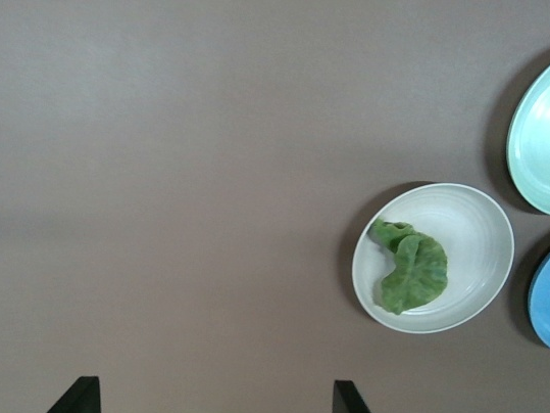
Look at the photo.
<question>Quick check: fingertips to the green lettuce near 416,281, along the approach axis, how far? (Unit: cm) Round it. Just the number.</question>
<answer>34</answer>
<question>Left or right: where is the green lettuce near 416,281 relative to the jaws?</question>
<answer>right</answer>
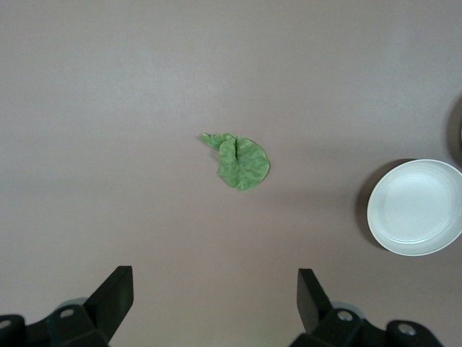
<question>Quick check: fingertips to the leaf near 244,163, along the approach axis, how far? (Unit: cm) Round it. Just the number.</question>
<answer>40</answer>
<question>Left or right: where is the leaf near 244,163 relative to the jaws?</question>
<answer>right</answer>
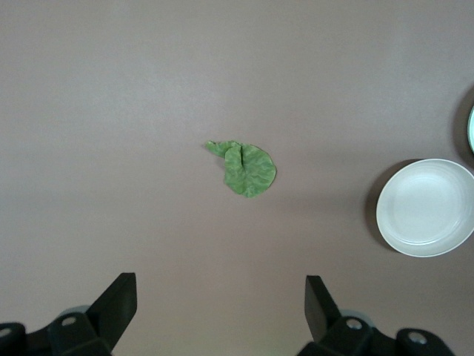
<question>Quick check: fingertips to the leaf near 250,170, along the approach axis, how far? (Unit: cm) Round it. Just the number.</question>
<answer>41</answer>
<question>Left or right: where is the leaf near 250,170 relative to the jaws?</question>
<answer>right</answer>
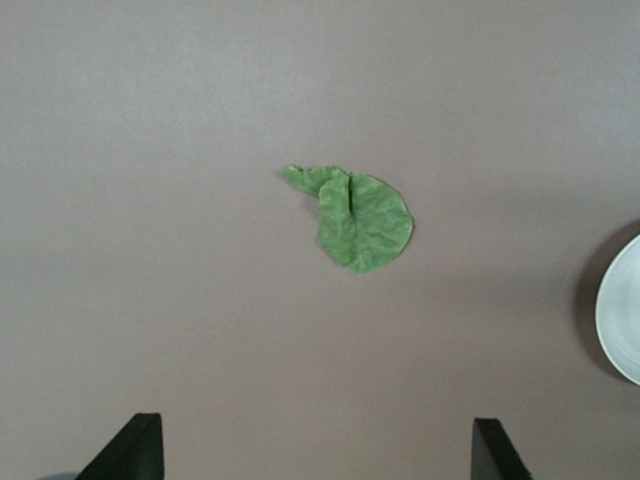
<question>Quick check: fingertips to the leaf near 366,223, along the approach axis, how far? (Unit: cm) Round it. Just the number.</question>
<answer>40</answer>
<question>Left or right: where is the leaf near 366,223 relative to the jaws?</question>
<answer>right</answer>
